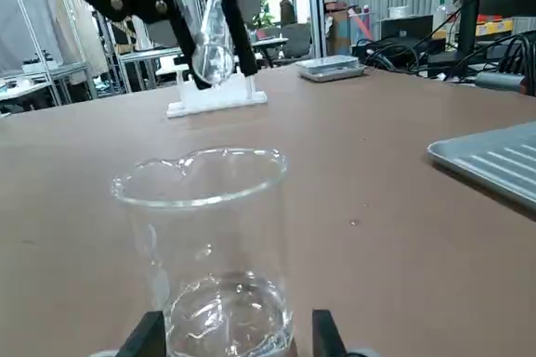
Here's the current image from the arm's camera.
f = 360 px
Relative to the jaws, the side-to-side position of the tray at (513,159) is 252 mm right.
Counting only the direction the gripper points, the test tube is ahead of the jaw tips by 121 mm.
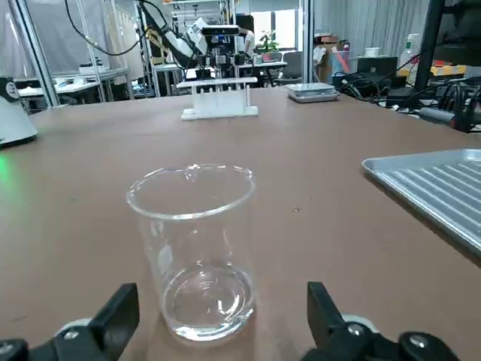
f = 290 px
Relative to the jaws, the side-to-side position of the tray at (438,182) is 258 mm right.
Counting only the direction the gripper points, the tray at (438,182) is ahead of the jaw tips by 217 mm.
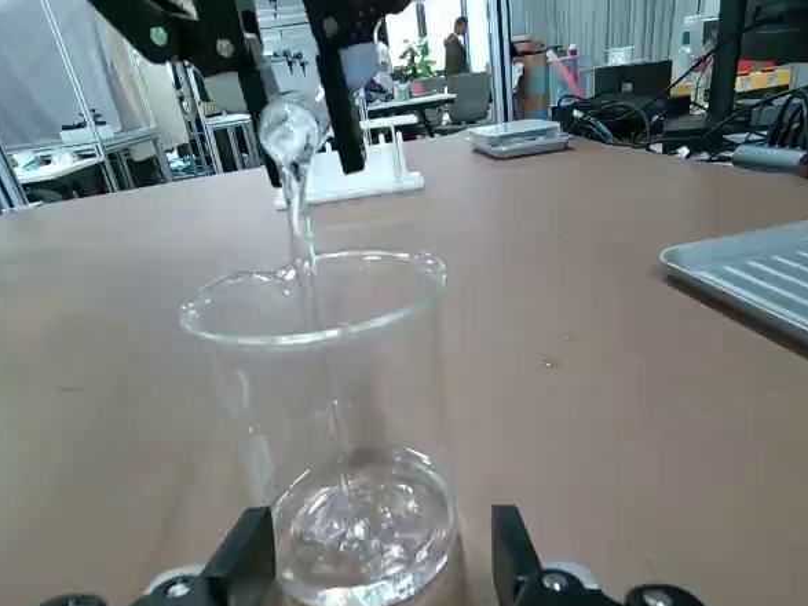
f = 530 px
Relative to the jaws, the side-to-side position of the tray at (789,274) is 250 mm right.
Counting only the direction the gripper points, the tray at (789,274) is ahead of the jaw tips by 198 mm.
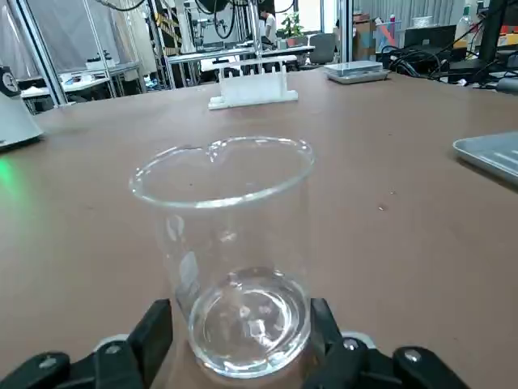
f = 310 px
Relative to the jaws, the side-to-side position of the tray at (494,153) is 261 mm right.
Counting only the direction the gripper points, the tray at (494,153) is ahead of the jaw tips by 192 mm.
